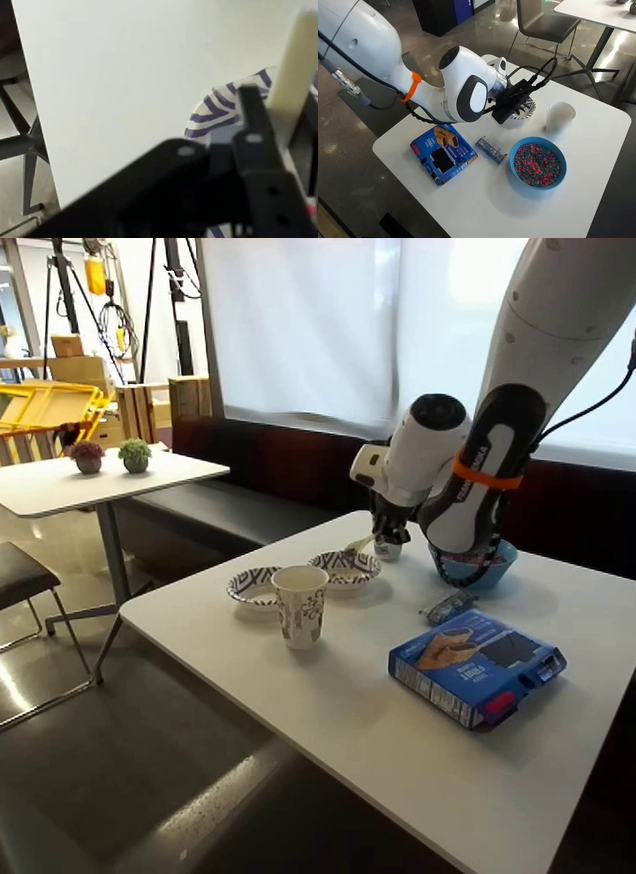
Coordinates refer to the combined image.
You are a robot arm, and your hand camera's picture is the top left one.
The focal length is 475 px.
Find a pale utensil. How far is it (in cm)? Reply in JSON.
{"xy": [302, 59], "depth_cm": 14.5}
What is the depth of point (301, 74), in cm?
14.7
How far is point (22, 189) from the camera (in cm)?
202.6
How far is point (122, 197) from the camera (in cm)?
10.2
